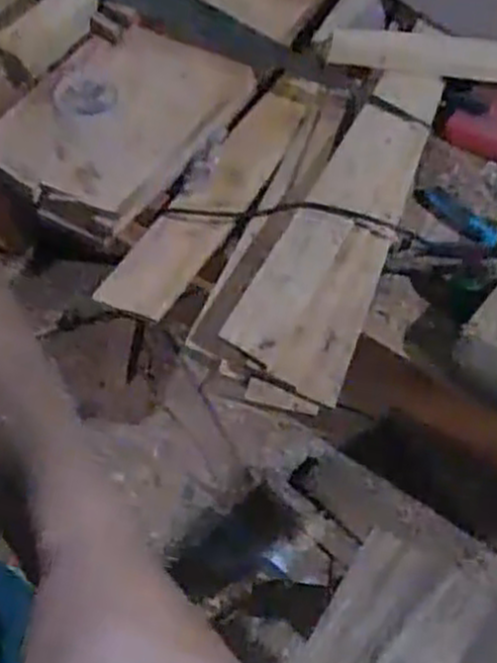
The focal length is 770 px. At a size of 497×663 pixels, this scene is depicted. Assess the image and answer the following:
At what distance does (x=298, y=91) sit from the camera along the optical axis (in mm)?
1286

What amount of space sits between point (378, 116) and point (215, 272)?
342mm

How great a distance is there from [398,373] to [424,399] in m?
0.06

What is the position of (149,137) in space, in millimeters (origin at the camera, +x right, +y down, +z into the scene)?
(-151, -299, 1253)

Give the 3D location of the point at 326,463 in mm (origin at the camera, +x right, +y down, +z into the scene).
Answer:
(147, 251, 1440)

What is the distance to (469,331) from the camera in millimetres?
1014

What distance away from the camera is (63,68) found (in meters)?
1.29

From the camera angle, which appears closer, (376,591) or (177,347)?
(376,591)

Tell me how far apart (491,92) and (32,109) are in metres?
0.74

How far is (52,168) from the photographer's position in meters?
1.15

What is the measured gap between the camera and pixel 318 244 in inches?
42.26

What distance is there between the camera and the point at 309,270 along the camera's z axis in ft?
3.47

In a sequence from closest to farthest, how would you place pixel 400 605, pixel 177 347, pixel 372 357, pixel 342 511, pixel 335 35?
1. pixel 400 605
2. pixel 372 357
3. pixel 335 35
4. pixel 342 511
5. pixel 177 347

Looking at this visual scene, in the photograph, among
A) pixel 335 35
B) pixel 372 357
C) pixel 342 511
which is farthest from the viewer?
pixel 342 511

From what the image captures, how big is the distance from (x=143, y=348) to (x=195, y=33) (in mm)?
586

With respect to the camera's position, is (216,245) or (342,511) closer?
(216,245)

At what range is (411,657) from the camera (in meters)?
0.47

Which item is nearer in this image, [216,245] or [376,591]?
[376,591]

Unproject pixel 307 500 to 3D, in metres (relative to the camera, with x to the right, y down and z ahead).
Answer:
(0.110, 0.315, 1.416)

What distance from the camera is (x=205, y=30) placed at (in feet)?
4.25

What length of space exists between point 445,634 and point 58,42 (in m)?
1.13

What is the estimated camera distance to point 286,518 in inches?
55.57

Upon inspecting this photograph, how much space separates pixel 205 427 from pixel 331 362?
563 mm
